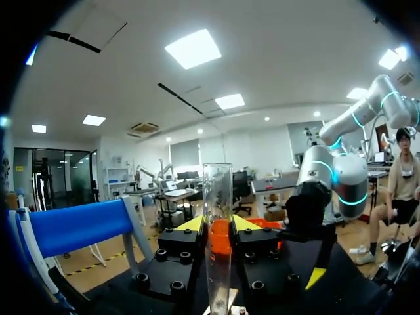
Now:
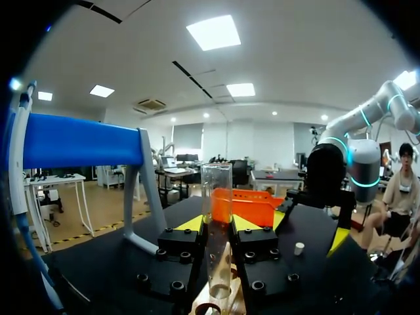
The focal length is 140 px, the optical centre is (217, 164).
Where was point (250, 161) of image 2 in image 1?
[250, 171]
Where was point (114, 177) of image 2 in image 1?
hidden
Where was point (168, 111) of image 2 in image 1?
[162, 132]
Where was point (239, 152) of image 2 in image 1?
[237, 163]
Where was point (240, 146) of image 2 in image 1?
[238, 157]
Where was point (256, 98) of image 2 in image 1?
[246, 107]
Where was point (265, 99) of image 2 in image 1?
[256, 106]
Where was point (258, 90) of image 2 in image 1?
[247, 99]
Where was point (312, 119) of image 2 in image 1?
[306, 117]
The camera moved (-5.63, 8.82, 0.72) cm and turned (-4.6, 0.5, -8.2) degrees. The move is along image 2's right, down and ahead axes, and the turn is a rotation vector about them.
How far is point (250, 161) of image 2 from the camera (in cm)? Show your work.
Match in image 1: (250, 171)
Lens distortion: small
With the camera's turn undone = (250, 171) rotated by (4.6, -0.5, 8.2) degrees = (248, 164)
Disparity in y = 164 - 161 = 3 px, too small to triangulate
Depth ≈ 415.0 cm
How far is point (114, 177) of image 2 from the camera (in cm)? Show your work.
Match in image 1: hidden, so can't triangulate
Depth ≈ 350.2 cm
